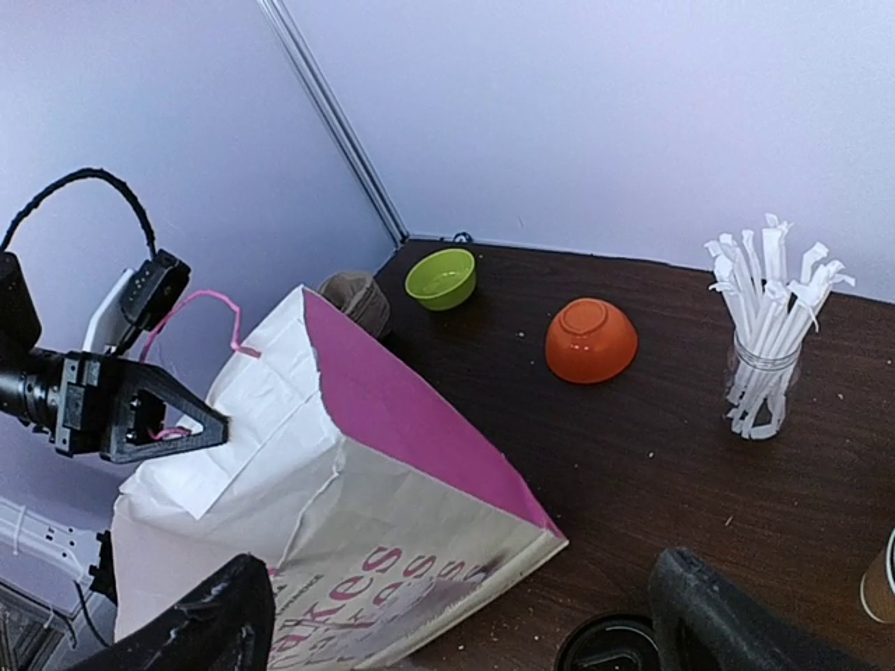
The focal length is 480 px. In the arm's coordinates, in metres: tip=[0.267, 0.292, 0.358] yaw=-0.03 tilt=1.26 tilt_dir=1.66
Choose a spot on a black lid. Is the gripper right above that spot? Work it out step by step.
Black lid: at (617, 642)
Spot straight below the gripper: below the picture
Gap right in the picture ≈ 0.017 m
Gap up in the picture ≈ 0.019 m
Picture right, in the arm's axes = (cos(yaw), sin(yaw)) = (cos(-0.03), sin(-0.03)) = (1.000, -0.030)
Picture up, in the arm's axes = (-sin(yaw), cos(yaw)) = (0.030, 1.000)
Move = gap right · picture right + gap up · picture up = 0.017 · (1.000, -0.030) + 0.019 · (0.030, 1.000) = (0.018, 0.018) m
New position = tip + move = (0.267, 0.292) + (0.018, 0.018) = (0.285, 0.310) m
Length of the move = √(0.018² + 0.018²) = 0.025 m
Lined up (within 0.02 m)? 0.025 ≥ 0.02, so no
